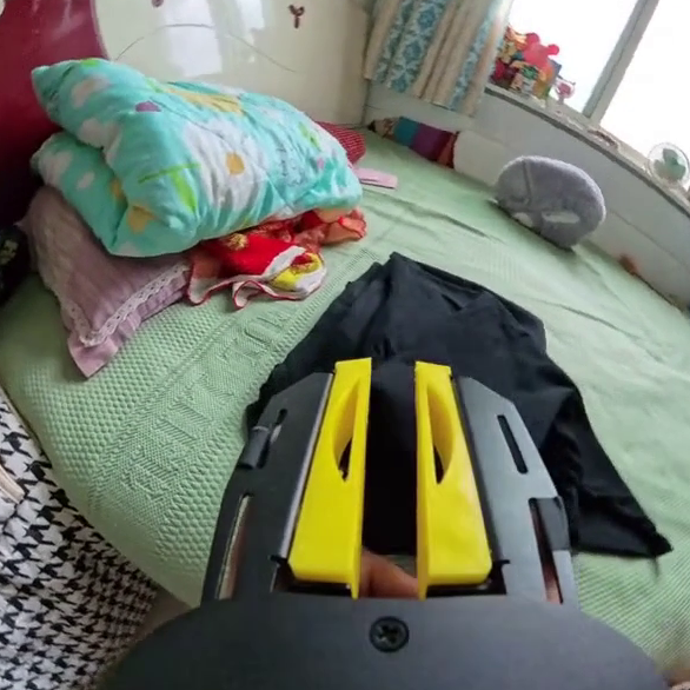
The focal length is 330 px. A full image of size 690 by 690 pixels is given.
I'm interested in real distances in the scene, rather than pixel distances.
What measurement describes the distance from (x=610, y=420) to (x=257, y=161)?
0.647m

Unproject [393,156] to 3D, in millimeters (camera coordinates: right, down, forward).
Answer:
(186, -820, 1304)

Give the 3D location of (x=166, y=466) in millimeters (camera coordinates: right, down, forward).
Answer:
(-167, 105, 267)

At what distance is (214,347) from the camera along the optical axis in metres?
0.380

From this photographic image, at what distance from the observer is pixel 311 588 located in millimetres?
57

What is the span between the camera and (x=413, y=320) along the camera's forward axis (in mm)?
416

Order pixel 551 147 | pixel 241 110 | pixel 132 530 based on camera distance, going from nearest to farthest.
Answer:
pixel 132 530
pixel 241 110
pixel 551 147

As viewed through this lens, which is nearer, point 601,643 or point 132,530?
point 601,643

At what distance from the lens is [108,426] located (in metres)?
0.275

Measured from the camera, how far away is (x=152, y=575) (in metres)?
0.241

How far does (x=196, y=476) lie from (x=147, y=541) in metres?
0.078

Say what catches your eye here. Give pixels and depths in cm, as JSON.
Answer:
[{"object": "green bed cover", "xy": [178, 399], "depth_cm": 31.6}, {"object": "black short sleeve", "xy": [485, 340], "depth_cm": 42.4}, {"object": "folded turquoise quilt", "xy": [191, 152], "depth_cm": 29.1}]

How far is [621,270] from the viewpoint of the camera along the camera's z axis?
118.6cm

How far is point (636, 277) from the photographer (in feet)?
3.982

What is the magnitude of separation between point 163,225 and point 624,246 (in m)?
1.887

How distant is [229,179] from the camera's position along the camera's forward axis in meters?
0.340

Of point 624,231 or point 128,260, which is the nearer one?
point 128,260

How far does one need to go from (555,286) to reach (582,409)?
1.632 ft
